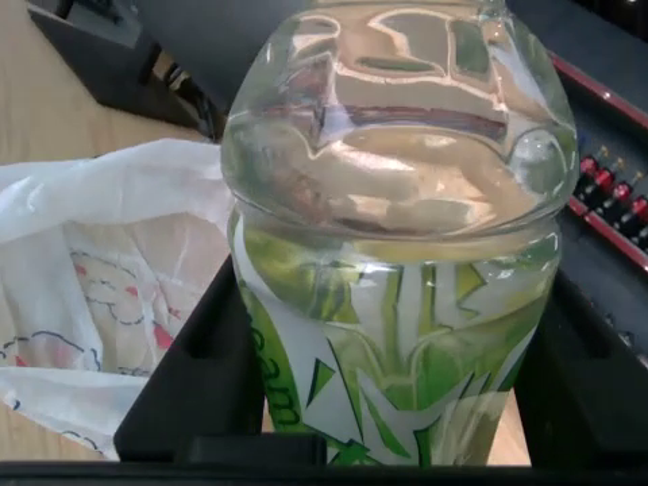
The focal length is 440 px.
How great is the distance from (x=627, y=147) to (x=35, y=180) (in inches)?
99.99

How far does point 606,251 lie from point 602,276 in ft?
0.360

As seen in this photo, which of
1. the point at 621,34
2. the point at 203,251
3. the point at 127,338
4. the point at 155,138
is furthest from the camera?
the point at 621,34

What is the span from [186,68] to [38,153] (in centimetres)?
26.3

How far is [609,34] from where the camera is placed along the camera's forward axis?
239.1cm

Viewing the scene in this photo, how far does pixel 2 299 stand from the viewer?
31.7 cm

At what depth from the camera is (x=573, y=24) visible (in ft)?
8.283

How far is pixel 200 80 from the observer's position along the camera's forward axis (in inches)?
25.57

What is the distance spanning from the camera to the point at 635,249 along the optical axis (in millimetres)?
1736

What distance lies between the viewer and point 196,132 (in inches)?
30.80

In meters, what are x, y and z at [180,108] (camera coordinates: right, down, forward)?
(-0.254, -0.239, 0.803)

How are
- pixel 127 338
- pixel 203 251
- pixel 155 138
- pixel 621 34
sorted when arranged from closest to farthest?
pixel 127 338
pixel 203 251
pixel 155 138
pixel 621 34

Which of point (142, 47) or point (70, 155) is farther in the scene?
point (142, 47)

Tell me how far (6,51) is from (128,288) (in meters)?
0.429

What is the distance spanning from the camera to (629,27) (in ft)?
7.693

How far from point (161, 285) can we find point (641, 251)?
1943mm

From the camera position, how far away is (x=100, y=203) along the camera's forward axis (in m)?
0.420

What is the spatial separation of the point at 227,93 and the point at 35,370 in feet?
1.502

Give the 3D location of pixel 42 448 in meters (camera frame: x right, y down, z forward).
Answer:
(-0.163, 0.120, 0.268)

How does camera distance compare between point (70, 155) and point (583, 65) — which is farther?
point (583, 65)

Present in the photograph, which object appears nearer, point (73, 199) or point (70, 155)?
point (73, 199)

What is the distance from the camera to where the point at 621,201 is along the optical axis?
195.1 centimetres

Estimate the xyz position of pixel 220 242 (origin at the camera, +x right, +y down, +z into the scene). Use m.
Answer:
(-0.116, 0.000, 0.509)
